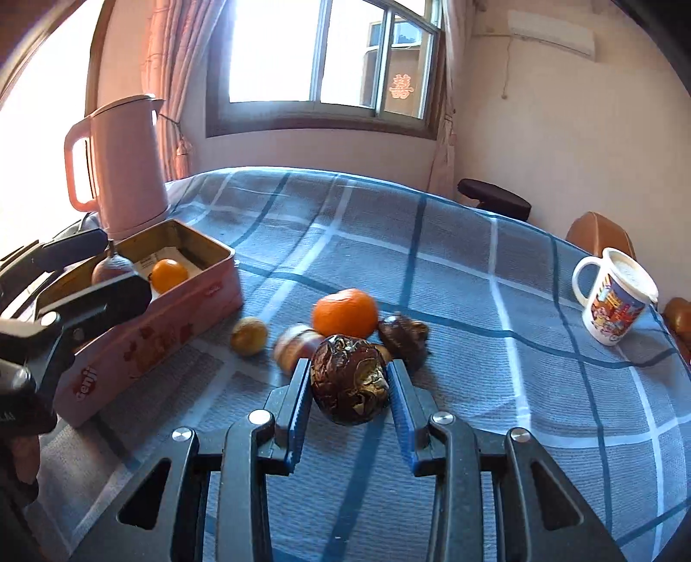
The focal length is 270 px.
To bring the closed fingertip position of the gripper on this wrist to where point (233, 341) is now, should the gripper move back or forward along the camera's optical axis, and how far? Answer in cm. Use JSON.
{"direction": "forward", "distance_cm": 3.8}

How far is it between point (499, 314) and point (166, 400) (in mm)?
297

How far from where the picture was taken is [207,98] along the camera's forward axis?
749 mm

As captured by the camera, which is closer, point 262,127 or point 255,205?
point 255,205

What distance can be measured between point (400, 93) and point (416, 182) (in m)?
0.784

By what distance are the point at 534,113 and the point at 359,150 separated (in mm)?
1570

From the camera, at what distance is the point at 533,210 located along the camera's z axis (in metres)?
1.767

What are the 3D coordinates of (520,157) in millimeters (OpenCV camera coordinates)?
(1447, -1185, 1654)

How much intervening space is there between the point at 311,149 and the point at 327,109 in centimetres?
27.9

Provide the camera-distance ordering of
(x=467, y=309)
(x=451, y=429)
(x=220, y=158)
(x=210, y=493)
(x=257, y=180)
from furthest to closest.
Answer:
(x=220, y=158), (x=257, y=180), (x=467, y=309), (x=210, y=493), (x=451, y=429)

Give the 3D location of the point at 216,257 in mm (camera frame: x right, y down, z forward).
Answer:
(-120, -37, 218)

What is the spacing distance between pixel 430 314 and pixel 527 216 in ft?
6.257

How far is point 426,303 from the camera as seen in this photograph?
0.245m

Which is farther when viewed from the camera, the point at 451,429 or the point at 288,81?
the point at 288,81

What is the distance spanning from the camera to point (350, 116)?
1.329 meters

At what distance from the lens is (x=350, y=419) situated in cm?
9.8

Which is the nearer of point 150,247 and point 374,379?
point 374,379

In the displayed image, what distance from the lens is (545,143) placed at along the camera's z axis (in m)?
1.431

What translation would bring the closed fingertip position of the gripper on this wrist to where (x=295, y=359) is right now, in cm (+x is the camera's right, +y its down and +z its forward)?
(-3.1, -0.1, 1.8)

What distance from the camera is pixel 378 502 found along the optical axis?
10.8cm

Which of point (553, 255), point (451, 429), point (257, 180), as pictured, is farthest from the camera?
point (257, 180)

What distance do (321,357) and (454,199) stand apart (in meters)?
2.445

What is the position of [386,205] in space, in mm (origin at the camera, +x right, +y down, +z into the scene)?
(51, -124, 337)

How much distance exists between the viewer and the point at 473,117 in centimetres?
177.4

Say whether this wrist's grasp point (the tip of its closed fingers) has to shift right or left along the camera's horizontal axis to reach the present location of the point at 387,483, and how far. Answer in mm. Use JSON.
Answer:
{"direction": "right", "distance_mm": 20}

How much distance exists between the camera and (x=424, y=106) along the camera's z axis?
167.6 centimetres

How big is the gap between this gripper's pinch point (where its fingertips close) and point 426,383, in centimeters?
7.2
